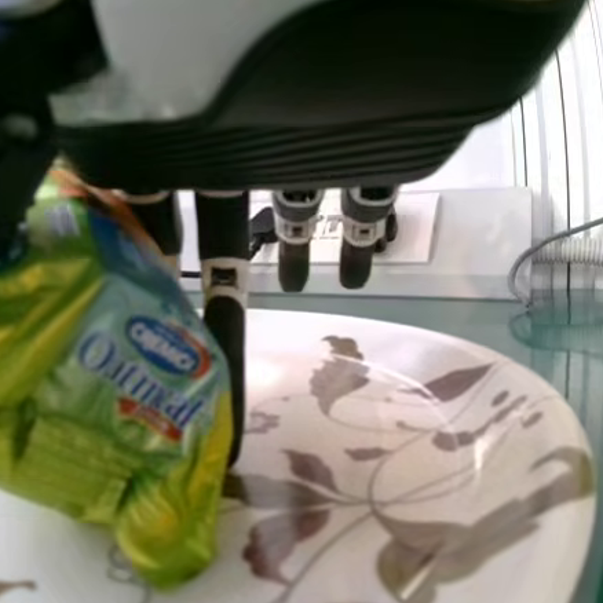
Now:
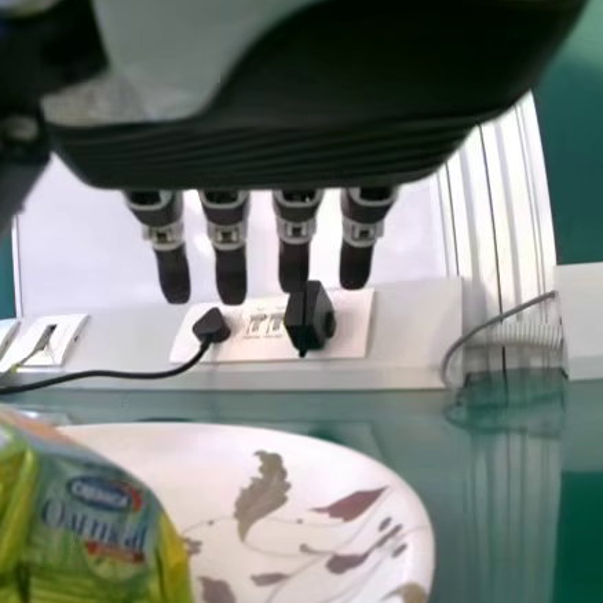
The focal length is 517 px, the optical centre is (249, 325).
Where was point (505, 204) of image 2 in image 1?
[579, 117]
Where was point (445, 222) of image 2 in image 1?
[515, 130]
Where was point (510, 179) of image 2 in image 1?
[584, 92]
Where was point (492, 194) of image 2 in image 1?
[565, 106]
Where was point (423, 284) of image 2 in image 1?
[490, 192]
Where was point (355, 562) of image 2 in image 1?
[468, 439]
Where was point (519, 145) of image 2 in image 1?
[595, 58]
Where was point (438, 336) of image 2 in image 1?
[506, 246]
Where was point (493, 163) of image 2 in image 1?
[567, 73]
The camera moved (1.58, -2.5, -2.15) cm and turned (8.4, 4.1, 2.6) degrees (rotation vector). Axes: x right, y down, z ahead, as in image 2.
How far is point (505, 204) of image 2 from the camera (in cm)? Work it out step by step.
Same point in image 1: (579, 117)
Lens distortion: too large to triangulate
Depth ~ 48.0 cm
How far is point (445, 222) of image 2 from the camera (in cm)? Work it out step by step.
Same point in image 1: (515, 130)
Lens distortion: too large to triangulate
Depth ~ 51.0 cm
